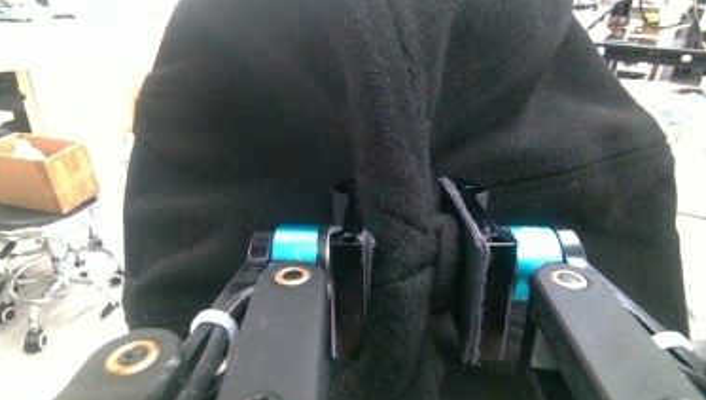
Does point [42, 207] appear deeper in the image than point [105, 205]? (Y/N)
N.
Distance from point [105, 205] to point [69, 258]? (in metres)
0.76
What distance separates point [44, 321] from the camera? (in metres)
1.42
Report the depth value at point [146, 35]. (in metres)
2.91
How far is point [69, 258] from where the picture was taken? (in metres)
1.49
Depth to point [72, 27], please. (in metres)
2.44
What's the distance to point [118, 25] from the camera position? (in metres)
2.70
